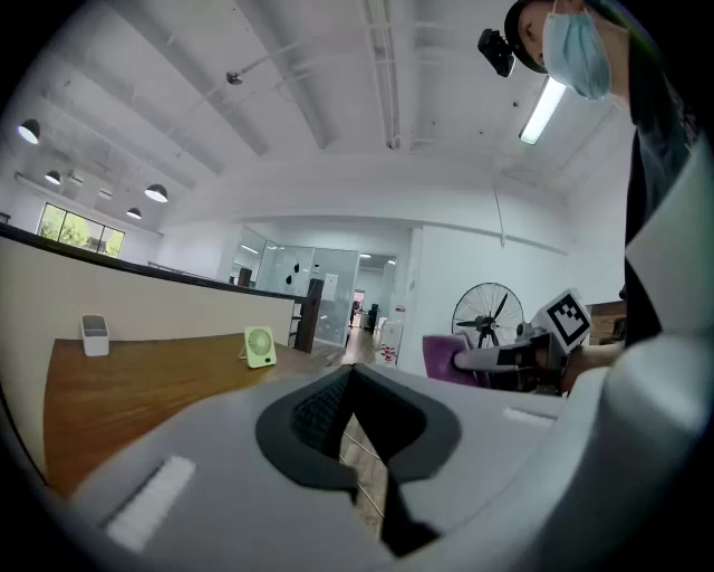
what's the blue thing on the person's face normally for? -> It's a face mask, worn over the nose and mouth to limit the spread of germs or keep out dust.
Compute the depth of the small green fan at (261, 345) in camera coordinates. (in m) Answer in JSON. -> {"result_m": 0.63}
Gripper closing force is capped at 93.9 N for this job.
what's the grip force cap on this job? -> The gripper closing force is capped at 93.9 N.
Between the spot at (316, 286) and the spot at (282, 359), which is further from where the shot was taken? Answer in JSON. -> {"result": "spot at (316, 286)"}
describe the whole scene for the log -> A wide-angle view over dark gripper fingers shows a bright white room with a wooden tabletop on the left holding a small green fan and a white device. A large black fan stands on the right, near a second gripper-like device with a black and white marker. A person in a face mask and dark clothing is at the right edge, and glass partitions lead to another area at the back.
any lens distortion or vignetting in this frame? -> Yes, strong fisheye distortion with black corners.
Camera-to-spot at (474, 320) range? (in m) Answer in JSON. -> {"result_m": 1.49}
